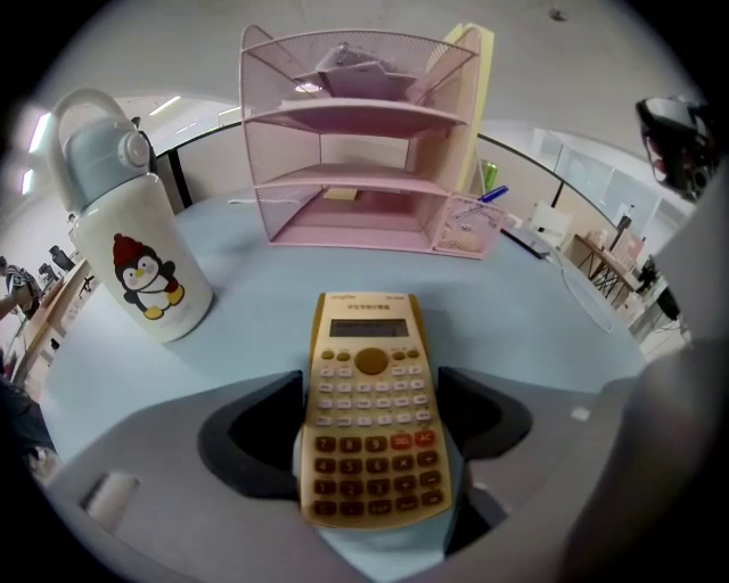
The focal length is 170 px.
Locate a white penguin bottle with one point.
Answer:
(134, 244)

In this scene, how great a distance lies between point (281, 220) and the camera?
0.810ft

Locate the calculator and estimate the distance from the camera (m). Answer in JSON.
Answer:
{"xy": [369, 399], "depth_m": 0.066}

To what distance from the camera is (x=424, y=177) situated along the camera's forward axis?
255 millimetres

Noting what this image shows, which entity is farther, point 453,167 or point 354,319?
point 453,167

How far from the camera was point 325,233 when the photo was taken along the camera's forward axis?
24.5cm

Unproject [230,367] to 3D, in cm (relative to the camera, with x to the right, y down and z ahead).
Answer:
(-10.3, 6.0, 10.2)

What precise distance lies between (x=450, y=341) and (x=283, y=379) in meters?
0.126

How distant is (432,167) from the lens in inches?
8.65

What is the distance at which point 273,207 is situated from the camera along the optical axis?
21.7cm

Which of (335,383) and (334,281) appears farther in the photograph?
(334,281)

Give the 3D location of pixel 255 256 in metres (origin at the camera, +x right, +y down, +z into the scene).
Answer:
(-0.148, -0.042, 0.202)

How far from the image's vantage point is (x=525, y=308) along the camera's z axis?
164 millimetres

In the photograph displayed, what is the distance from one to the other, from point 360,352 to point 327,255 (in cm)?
15.4

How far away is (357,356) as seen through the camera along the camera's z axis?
7.9 centimetres

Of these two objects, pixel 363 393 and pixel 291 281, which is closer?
pixel 363 393

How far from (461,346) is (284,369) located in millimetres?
139

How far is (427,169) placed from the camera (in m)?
0.238

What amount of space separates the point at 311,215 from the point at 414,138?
293mm

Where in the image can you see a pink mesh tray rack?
(353,149)
